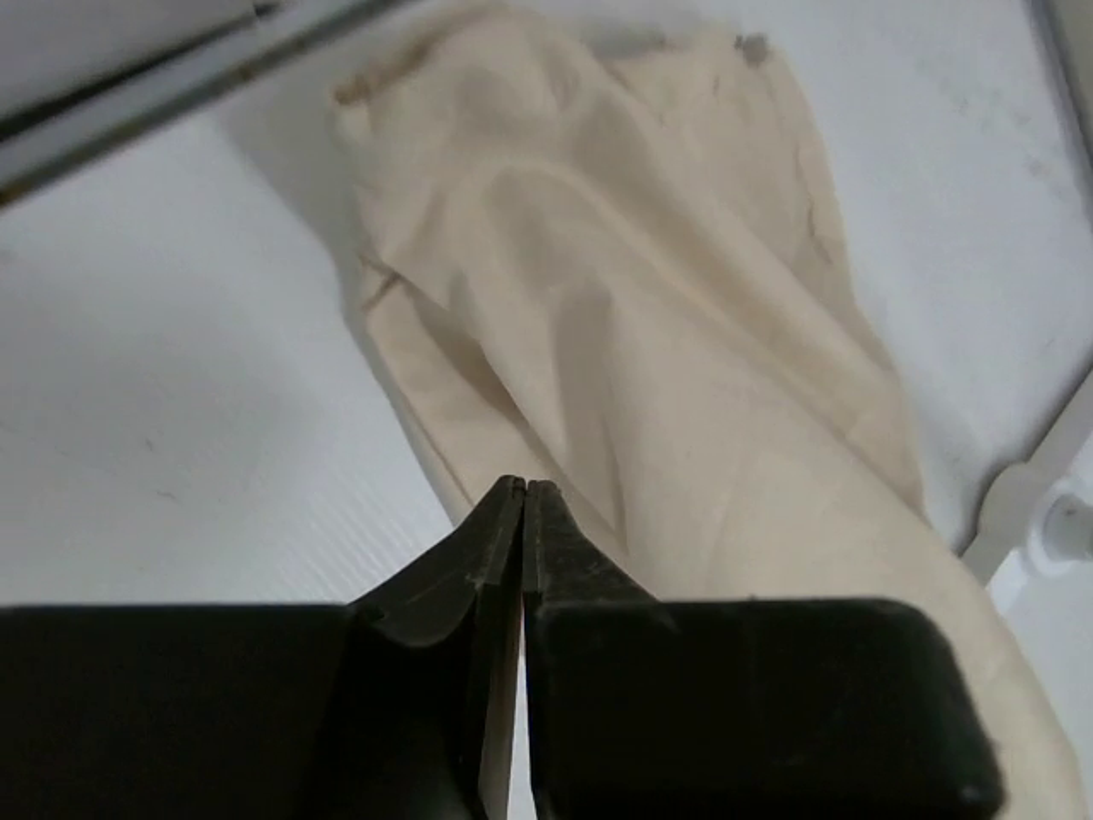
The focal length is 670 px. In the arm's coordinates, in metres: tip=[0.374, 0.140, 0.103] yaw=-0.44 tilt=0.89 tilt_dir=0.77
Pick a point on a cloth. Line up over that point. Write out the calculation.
Cloth: pixel (608, 308)
Going straight down, the gripper lands at: (427, 447)
Gap right in the image ≈ 0.047 m
Gap up in the image ≈ 0.046 m
Image right, in the arm's axes = (cos(yaw), sin(yaw)) = (cos(-0.44), sin(-0.44)) = (0.905, -0.426)
Image up, in the arm's axes = (-sin(yaw), cos(yaw)) = (0.426, 0.905)
Move = gap right · image right + gap up · image up = 0.047 · (0.905, -0.426) + 0.046 · (0.426, 0.905) = (0.062, 0.022) m
Goal = tip + move = (0.374, 0.140) + (0.062, 0.022) = (0.436, 0.162) m
Distance to move = √(0.062² + 0.022²) = 0.066 m
Already lined up (within 0.02 m)? 0.066 ≥ 0.02, so no
